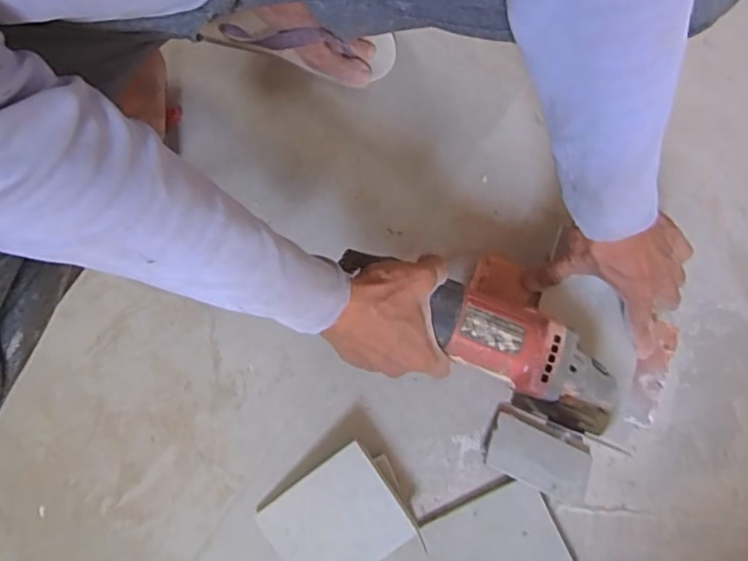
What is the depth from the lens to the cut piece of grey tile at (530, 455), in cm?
53.1
